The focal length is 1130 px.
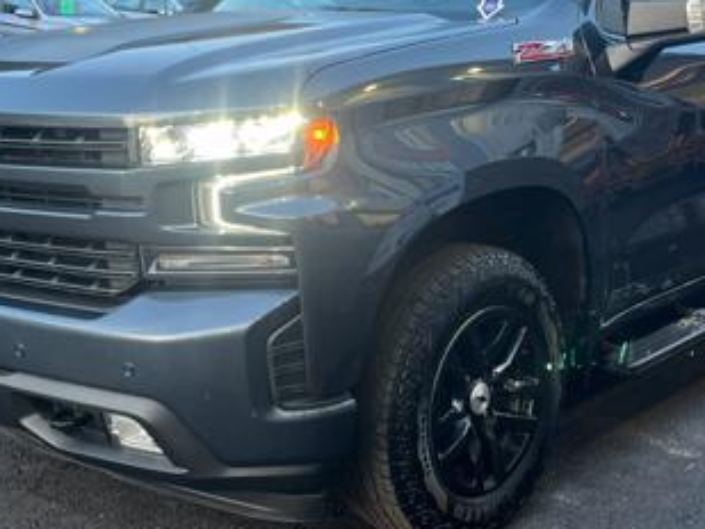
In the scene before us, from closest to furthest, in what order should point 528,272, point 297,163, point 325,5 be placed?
point 297,163 < point 528,272 < point 325,5

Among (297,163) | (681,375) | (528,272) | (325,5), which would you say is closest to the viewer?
(297,163)

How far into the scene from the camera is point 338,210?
271 centimetres

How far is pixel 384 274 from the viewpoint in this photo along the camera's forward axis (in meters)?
2.84

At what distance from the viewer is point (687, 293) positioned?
4.21 m

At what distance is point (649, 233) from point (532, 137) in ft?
2.59

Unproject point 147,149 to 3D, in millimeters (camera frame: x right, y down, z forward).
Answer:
(-481, -271, 2687)

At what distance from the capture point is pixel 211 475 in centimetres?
280

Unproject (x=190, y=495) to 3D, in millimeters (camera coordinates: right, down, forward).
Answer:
(-410, 588, 2928)

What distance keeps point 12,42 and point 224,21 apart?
0.68 meters

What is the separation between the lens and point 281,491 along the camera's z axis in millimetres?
2868

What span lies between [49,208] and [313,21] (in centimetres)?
113

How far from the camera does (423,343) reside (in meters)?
2.98

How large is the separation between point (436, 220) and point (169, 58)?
80 cm

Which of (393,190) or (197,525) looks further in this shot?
(197,525)

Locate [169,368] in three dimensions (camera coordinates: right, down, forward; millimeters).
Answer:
(-421, 240, 2661)

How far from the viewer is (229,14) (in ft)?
13.1

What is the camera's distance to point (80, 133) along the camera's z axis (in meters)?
2.77

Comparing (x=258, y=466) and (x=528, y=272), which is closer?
(x=258, y=466)

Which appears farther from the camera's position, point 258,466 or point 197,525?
point 197,525

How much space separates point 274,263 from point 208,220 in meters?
0.18

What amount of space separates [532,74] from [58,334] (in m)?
1.51

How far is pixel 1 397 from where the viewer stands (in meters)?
3.00
